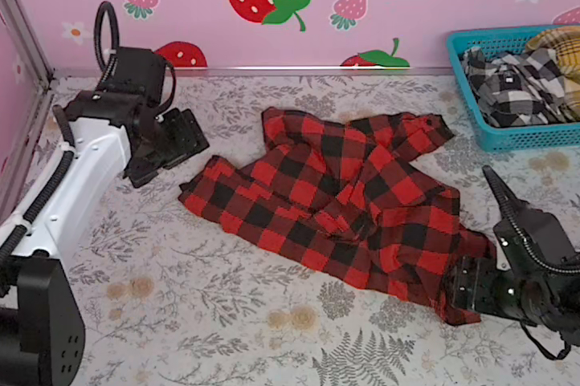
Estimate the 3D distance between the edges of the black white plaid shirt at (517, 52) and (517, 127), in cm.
18.3
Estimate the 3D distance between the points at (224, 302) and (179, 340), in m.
0.086
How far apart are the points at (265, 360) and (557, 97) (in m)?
0.706
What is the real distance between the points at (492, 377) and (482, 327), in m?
0.074
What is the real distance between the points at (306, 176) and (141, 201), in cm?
29.6
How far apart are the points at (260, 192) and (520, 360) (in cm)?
47.7
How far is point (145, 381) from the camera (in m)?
0.845
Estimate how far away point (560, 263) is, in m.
0.603
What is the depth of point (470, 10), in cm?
115.9
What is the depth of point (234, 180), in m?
1.021
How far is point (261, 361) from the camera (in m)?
0.862
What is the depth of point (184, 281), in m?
0.944
